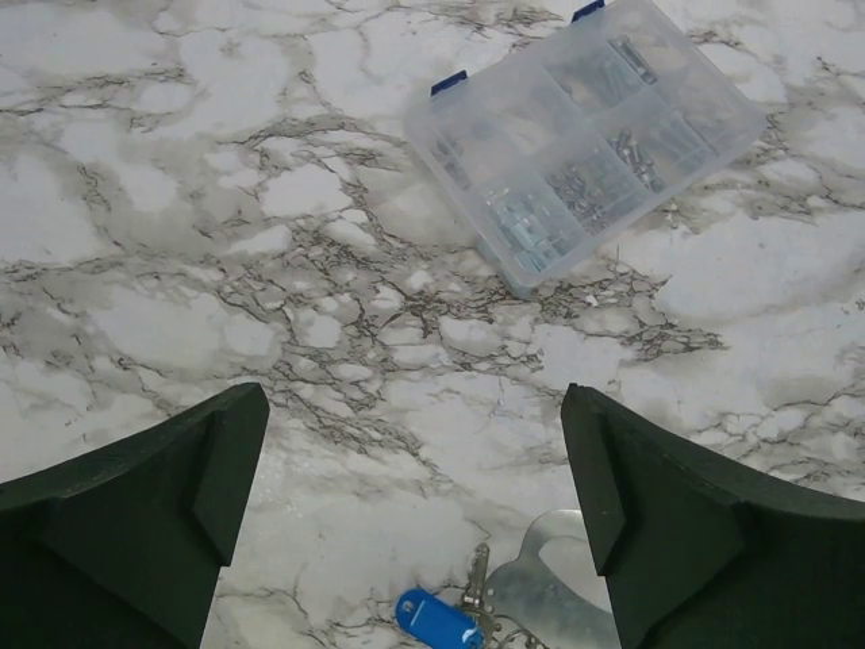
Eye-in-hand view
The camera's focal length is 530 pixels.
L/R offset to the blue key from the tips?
Right 0.8 centimetres
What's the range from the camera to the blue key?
Roughly 28.0 centimetres
